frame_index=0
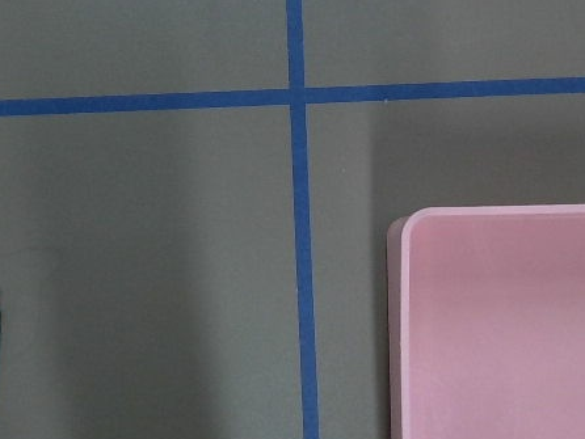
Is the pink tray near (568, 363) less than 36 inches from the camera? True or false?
true
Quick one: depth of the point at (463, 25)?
Approximately 15.2 inches.
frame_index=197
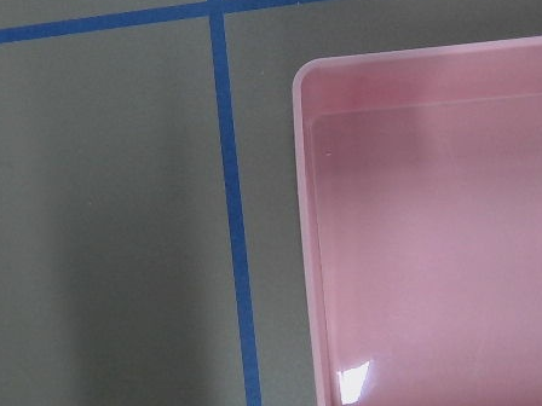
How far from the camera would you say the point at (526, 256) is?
14.6 inches from the camera.
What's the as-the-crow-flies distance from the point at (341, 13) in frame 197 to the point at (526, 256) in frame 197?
Approximately 7.9 inches.
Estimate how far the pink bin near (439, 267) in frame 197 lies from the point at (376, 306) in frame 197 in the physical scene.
Around 1.9 inches.
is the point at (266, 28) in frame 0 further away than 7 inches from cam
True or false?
true
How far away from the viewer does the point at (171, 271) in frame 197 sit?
That's 15.0 inches.
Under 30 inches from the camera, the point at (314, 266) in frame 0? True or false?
true
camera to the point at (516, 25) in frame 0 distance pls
15.2 inches or so.
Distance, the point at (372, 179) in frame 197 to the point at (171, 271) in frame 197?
They're about 5.9 inches apart.
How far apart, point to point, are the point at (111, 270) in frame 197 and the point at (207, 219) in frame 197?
Estimated: 3.0 inches.
